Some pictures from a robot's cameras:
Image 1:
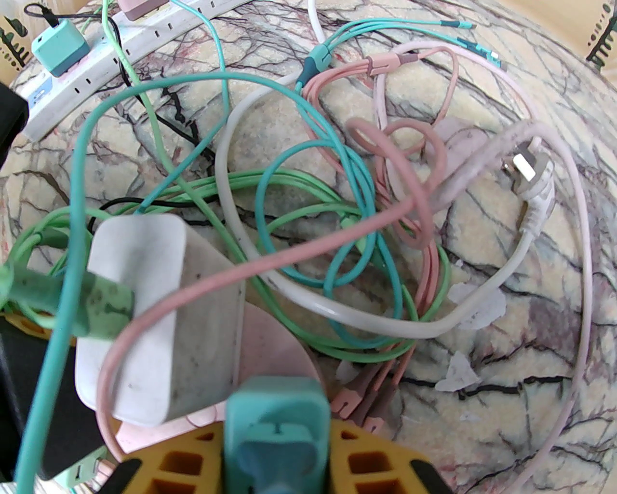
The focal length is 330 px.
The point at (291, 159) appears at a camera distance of 17.4 cm.
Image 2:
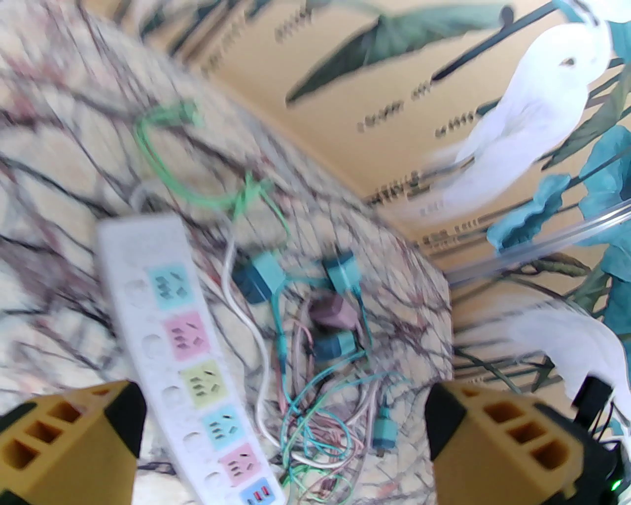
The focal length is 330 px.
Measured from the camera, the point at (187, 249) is 26.9 cm away.
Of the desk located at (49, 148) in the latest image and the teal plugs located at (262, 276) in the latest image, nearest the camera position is the desk.
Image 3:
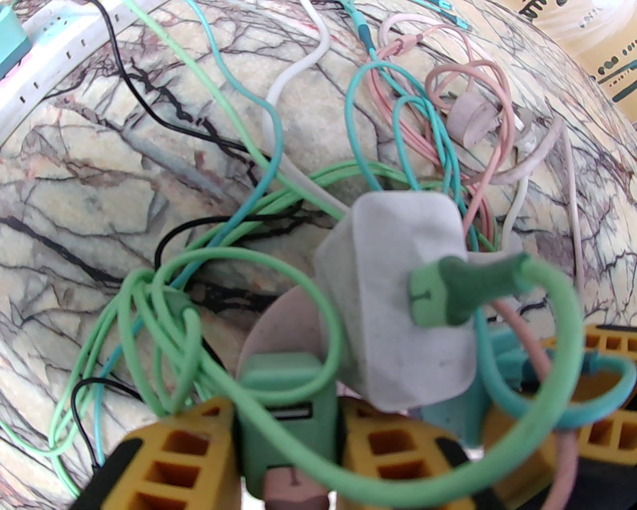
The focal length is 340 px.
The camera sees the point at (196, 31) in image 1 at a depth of 22.6 cm.
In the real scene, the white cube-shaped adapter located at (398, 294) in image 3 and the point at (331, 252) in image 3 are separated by 2.5 cm, point to point.
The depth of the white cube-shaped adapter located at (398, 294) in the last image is 7.4 cm.
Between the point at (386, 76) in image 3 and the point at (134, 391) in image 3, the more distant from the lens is the point at (386, 76) in image 3.
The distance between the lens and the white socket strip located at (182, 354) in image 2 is 23.6 cm.
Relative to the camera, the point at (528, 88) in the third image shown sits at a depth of 22.6 cm.
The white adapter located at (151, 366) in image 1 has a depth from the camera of 6.5 cm.
